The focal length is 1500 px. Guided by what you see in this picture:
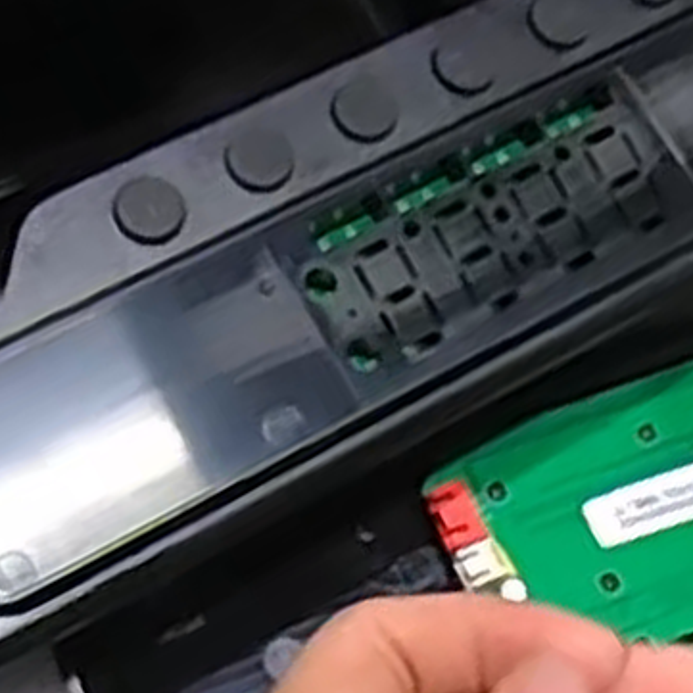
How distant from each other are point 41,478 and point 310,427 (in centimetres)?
4.5

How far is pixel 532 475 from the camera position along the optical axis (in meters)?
0.29

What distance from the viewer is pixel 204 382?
249 millimetres

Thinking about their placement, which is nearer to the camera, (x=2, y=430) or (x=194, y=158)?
(x=2, y=430)

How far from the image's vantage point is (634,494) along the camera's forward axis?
0.29 meters

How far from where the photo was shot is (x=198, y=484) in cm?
24.5

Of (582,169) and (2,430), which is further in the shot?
(582,169)

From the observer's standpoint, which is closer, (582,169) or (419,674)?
(419,674)

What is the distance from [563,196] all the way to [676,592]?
0.258ft

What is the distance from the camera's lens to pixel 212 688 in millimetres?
278

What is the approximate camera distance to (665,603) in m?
0.28

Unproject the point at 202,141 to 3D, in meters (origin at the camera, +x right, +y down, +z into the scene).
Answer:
(-0.025, -0.035, 0.264)

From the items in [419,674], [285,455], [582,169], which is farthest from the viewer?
[582,169]

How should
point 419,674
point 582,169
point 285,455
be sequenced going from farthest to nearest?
point 582,169 > point 285,455 > point 419,674

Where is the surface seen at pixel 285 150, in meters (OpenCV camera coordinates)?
(-0.011, -0.034, 0.267)

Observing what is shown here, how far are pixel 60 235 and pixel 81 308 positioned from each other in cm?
1.3

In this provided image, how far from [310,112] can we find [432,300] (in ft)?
0.13

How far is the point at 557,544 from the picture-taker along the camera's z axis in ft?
0.94

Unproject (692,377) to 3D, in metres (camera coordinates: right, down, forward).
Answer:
(0.071, 0.006, 0.311)

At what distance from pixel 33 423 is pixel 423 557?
0.293 feet

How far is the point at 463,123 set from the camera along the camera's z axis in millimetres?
279

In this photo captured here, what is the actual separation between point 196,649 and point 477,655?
71mm

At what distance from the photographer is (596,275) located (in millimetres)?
273
